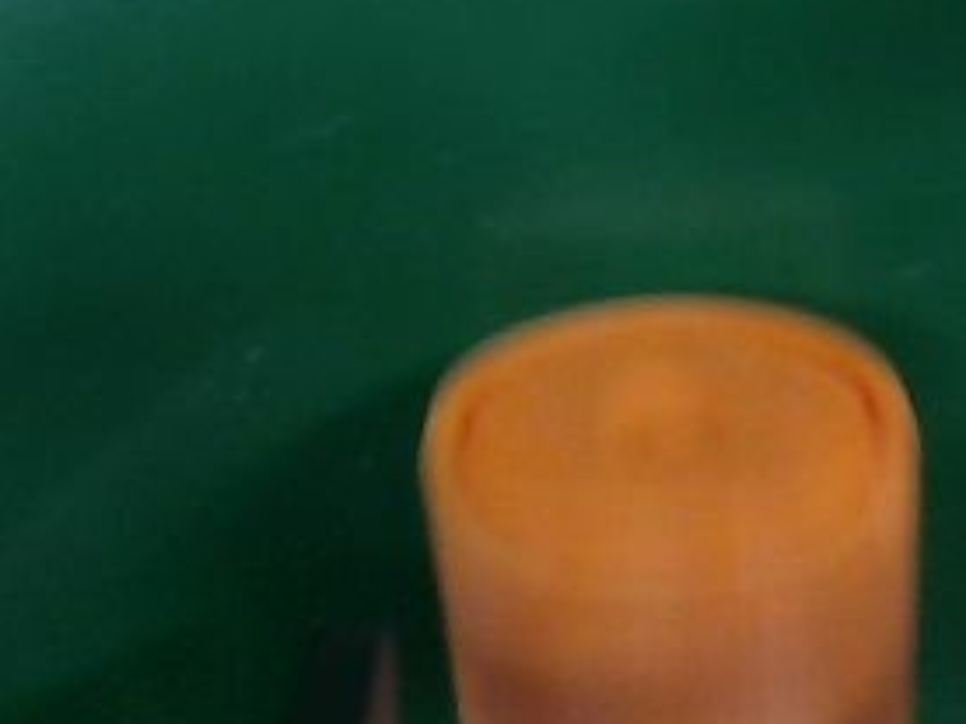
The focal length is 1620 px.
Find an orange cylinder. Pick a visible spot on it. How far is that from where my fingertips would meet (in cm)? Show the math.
Where the fingertips would meet: pixel (685, 703), depth ≈ 16.0 cm
Orange cylinder: pixel (670, 480), depth ≈ 15.3 cm
Ahead = object depth − fingertip depth = 15.3 − 16.0 = -0.7 cm
Right of the fingertips ≈ -0.2 cm
Down from the fingertips ≈ -2.4 cm
Distance = √(ahead² + right² + down²) = √((-0.7)² + (-0.2)² + (-2.4)²) = 2.5 cm
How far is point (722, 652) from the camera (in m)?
0.144
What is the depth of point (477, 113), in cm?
17.6
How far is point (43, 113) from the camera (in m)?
0.177
